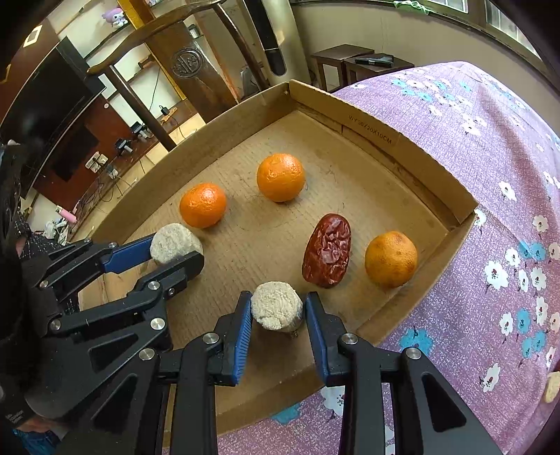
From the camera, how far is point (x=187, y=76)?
about 43.5 cm
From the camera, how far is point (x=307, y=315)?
about 10.9 cm
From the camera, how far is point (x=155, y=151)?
about 126.1 cm
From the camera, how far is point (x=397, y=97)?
about 18.9 cm
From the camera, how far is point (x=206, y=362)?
about 6.6 cm
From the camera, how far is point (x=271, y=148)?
about 18.8 cm
